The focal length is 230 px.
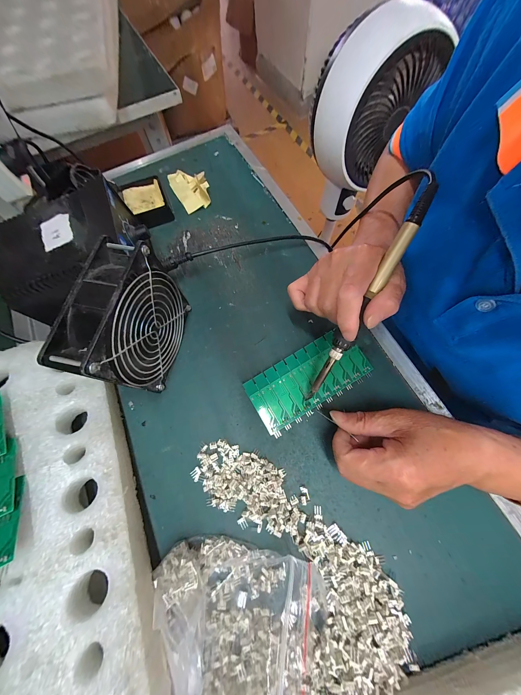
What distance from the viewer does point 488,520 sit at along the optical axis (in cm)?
21.7

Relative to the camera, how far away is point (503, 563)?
0.685 ft

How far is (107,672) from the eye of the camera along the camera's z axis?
149 mm

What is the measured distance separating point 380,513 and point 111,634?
0.236 metres

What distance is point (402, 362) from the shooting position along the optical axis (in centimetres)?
26.6

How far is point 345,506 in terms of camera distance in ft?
0.744

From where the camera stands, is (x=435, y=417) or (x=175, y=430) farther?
(x=175, y=430)

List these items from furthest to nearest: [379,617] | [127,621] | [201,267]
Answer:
[201,267] → [379,617] → [127,621]

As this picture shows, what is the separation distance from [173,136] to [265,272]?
1549 millimetres

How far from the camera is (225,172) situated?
37.5 centimetres

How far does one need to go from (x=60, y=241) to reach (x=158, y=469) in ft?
0.853

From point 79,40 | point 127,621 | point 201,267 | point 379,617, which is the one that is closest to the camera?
point 127,621

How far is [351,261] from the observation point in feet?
0.645

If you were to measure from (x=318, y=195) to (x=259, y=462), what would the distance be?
61.91 inches

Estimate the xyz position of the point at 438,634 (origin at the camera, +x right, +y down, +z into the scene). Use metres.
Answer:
(0.153, 0.245, 0.193)

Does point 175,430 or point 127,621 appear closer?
point 127,621

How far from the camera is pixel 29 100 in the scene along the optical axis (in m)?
0.367

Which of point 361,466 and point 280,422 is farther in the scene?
point 280,422

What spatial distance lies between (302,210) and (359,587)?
1559mm

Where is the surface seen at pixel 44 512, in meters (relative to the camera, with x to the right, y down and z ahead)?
(-0.180, 0.138, 0.188)

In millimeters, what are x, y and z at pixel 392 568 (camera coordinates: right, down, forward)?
(121, 203, 207)

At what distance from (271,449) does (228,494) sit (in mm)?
60

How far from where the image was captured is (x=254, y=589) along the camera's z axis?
20.4cm
